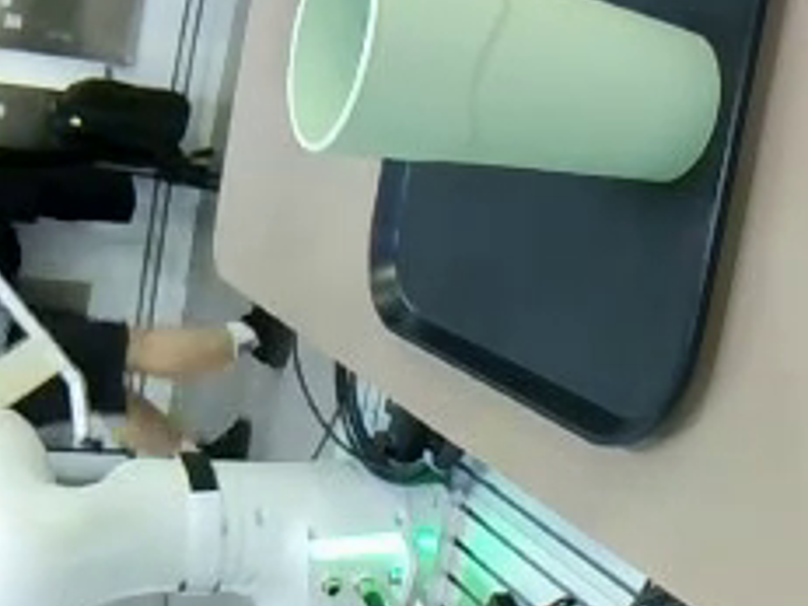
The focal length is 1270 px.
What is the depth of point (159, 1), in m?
4.103
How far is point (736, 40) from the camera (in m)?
0.499
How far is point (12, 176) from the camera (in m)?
3.741
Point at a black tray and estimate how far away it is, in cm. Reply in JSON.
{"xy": [557, 285], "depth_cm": 61.0}
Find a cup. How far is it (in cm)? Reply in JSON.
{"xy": [435, 54], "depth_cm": 43.1}
